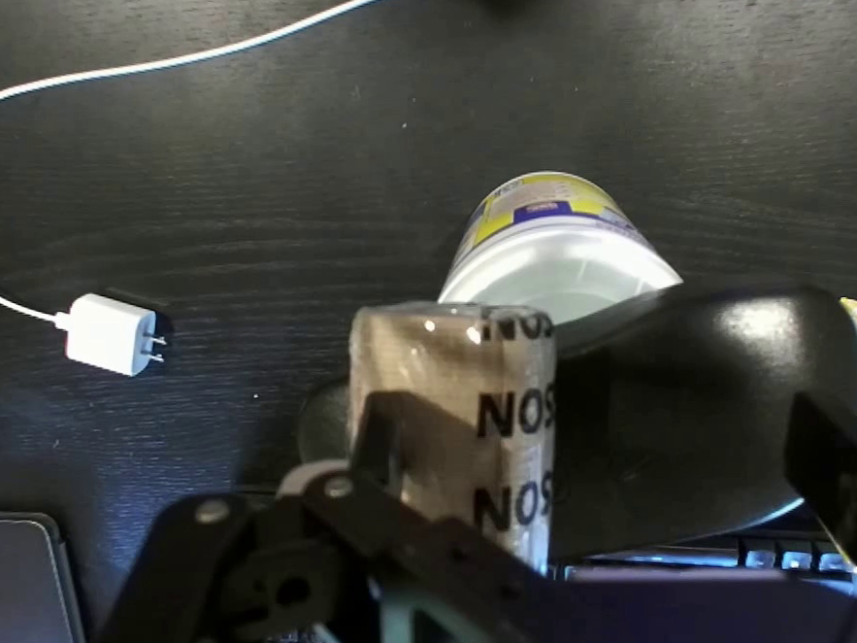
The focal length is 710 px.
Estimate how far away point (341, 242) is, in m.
0.45
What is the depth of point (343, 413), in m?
0.21
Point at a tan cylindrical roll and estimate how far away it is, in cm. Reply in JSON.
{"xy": [464, 355], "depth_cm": 15.2}
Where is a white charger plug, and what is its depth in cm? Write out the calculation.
Pixel: (110, 325)
Edge pixels: (100, 367), (119, 301)
Apparent size = √((119 − 100)² + (367 − 301)²) = 69 px
Real size ≈ 4.5 cm
Distance from the camera = focal length × real size ÷ apparent size = 710 × 4.5 ÷ 69 = 46.3 cm
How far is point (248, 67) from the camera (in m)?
0.42
